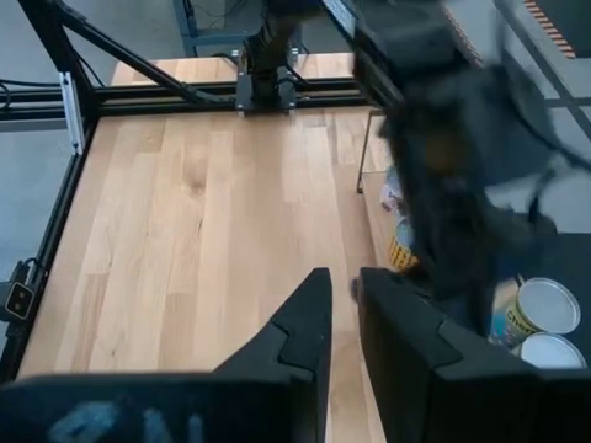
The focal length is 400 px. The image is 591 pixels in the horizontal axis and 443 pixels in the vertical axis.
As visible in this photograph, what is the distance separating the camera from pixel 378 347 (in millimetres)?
86

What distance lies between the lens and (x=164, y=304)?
611mm

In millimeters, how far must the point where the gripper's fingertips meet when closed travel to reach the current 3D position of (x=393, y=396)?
36

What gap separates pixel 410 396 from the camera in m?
0.068

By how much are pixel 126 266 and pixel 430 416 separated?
2.159 feet

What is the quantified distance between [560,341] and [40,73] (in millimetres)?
2666

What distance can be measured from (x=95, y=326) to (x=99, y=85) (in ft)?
1.739

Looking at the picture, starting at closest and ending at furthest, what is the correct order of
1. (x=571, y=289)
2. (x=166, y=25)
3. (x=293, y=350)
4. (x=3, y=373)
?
(x=293, y=350) → (x=3, y=373) → (x=571, y=289) → (x=166, y=25)

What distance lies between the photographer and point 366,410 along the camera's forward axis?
1.715 feet

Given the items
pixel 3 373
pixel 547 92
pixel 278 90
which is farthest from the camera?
pixel 547 92

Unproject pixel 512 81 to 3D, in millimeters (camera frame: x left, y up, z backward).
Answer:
(-131, 84, -234)

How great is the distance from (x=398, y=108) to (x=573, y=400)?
272 mm

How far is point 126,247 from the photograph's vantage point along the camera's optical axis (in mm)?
668

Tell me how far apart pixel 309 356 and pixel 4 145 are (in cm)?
243.0

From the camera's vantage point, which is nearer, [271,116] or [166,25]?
[271,116]

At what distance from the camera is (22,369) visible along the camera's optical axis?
0.561 meters

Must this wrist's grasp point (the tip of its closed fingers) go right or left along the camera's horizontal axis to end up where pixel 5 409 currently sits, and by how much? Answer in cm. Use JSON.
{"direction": "left", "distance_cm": 3.9}

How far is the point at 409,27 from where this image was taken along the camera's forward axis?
0.295m

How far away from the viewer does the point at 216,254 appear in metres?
0.659

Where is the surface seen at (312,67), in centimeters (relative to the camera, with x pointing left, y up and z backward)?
(-4.0, 36.0, -92.4)

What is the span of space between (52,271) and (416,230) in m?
0.589

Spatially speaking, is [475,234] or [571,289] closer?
[475,234]

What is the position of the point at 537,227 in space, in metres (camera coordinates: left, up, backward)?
(-0.175, -0.004, -0.281)

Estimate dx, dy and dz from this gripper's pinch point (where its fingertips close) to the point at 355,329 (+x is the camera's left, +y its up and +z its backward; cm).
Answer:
(-7.5, -14.0, -47.6)

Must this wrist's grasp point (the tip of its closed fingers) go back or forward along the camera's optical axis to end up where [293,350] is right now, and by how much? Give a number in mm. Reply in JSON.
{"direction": "back", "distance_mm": 47}

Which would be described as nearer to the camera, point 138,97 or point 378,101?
point 378,101

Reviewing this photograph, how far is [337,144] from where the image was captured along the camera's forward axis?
795 mm
